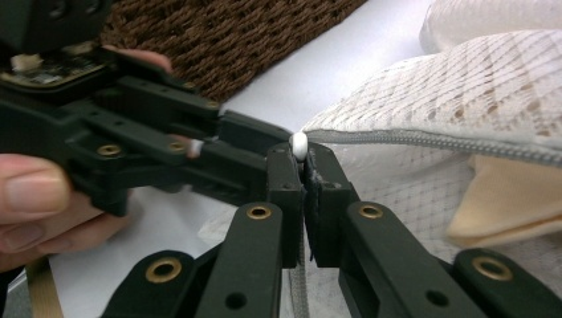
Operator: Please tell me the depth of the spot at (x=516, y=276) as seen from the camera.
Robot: 2.1 in
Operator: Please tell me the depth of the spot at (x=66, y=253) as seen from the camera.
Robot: 7.3 in
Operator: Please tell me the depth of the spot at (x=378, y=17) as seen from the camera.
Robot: 11.1 in
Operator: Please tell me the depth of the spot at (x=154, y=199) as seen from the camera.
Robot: 7.9 in
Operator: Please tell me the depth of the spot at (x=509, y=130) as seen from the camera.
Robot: 2.8 in
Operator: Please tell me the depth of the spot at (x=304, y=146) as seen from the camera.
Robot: 4.2 in
